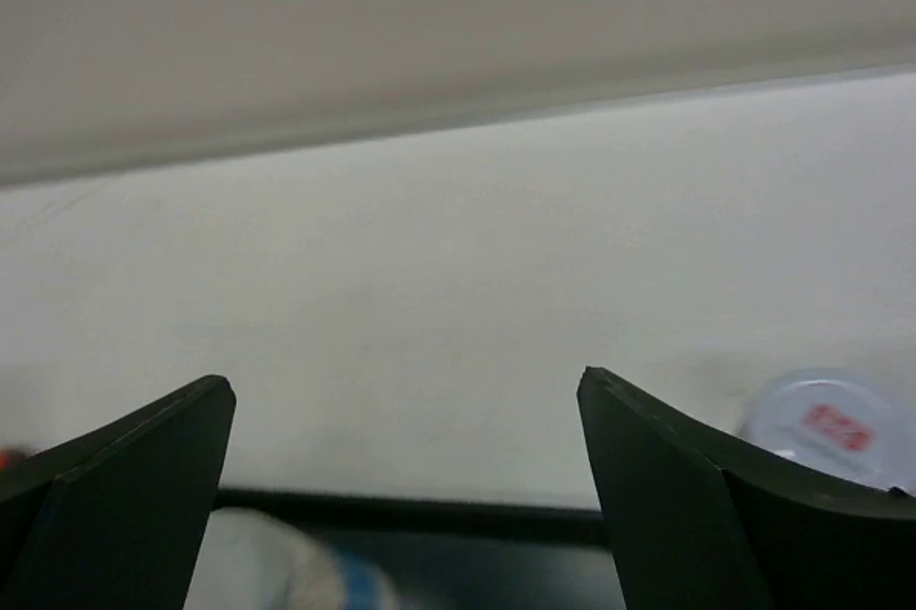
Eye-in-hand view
Sideways move to line up with the black tray near (505,587), please. right by 5 centimeters
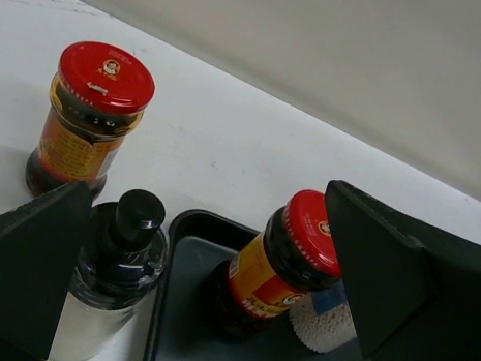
Sideways move to line up with the black-capped bottle near (121,259), please. left by 5 centimeters
